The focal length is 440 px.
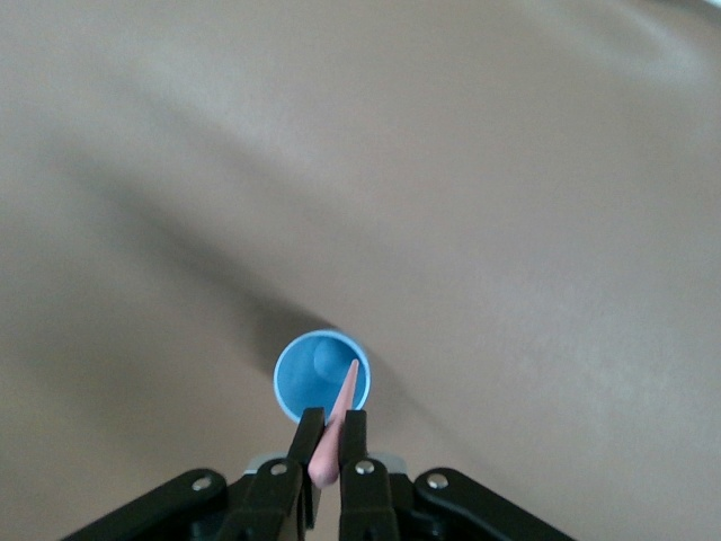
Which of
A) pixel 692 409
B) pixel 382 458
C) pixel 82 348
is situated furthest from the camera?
pixel 82 348

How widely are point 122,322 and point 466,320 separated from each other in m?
0.366

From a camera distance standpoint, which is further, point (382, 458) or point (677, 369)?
point (677, 369)

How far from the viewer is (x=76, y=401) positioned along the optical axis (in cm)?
46.9

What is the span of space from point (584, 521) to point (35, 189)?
67.7cm

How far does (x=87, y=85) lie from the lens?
477 millimetres

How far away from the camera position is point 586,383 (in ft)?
1.426

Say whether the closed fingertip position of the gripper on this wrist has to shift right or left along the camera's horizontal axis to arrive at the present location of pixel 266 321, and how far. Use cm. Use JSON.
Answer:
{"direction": "left", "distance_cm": 9.0}

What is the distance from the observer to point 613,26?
1.444 feet

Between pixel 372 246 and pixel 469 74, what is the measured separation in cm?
20.4

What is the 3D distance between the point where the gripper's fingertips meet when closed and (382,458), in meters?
0.038

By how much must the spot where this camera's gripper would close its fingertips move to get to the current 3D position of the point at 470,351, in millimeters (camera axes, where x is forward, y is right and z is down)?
(279, 120, 20)

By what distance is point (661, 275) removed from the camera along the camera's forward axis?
43.2 cm

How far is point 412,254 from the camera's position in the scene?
0.449m

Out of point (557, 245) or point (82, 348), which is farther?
point (82, 348)

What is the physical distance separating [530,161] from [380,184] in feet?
0.507

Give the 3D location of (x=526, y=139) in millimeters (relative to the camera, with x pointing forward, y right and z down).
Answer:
(444, 167, -136)

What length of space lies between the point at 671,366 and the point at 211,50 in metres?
0.580

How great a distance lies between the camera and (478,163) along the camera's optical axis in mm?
447

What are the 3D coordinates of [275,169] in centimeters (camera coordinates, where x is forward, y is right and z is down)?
(46.1, -9.3, -10.9)

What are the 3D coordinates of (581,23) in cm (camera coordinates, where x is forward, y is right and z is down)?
(44.2, 22.4, -25.5)

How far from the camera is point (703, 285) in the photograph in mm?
429

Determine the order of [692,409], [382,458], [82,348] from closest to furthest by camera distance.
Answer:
[382,458], [692,409], [82,348]

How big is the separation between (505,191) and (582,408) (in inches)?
9.16

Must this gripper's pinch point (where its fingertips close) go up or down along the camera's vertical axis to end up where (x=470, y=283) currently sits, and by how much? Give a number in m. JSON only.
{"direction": "up", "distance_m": 0.048}

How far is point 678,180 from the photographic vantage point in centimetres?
43.3

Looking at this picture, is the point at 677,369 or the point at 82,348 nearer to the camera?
the point at 677,369
